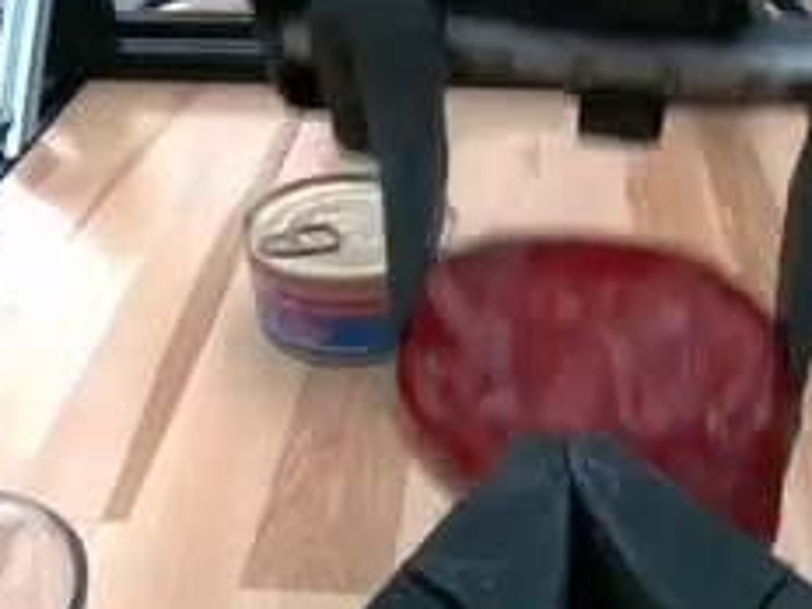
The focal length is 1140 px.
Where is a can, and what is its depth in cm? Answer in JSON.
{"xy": [316, 243], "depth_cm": 44.9}
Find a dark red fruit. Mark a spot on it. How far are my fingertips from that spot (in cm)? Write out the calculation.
Where the fingertips would meet: at (561, 476), depth ≈ 10.9 cm
Dark red fruit: at (579, 334), depth ≈ 22.2 cm
Ahead = object depth − fingertip depth = 22.2 − 10.9 = 11.3 cm
Right of the fingertips ≈ 1.5 cm
Down from the fingertips ≈ -0.8 cm
Total distance = √(ahead² + right² + down²) = √(11.3² + 1.5² + (-0.8)²) = 11.4 cm
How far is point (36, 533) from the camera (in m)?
0.366
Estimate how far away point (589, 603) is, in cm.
8.6
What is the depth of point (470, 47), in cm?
27.4
